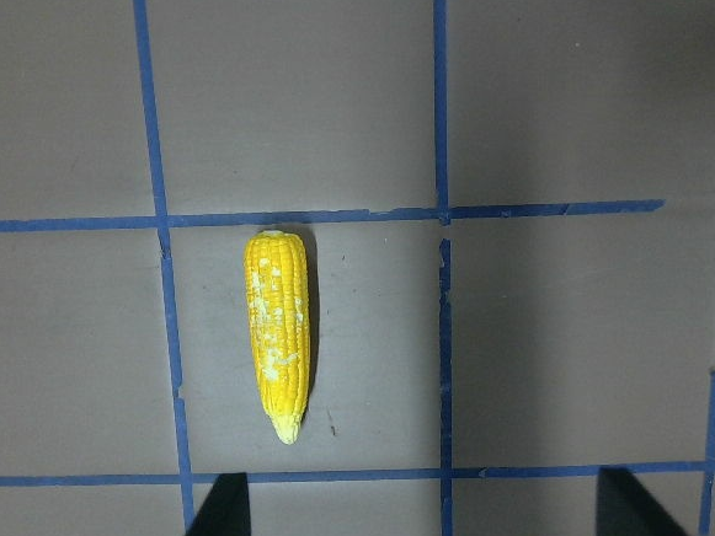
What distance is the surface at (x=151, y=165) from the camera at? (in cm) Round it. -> It's about 48 cm away.
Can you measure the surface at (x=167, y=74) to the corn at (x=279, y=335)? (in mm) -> Close to 228 mm.
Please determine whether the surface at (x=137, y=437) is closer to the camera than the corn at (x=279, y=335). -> No.
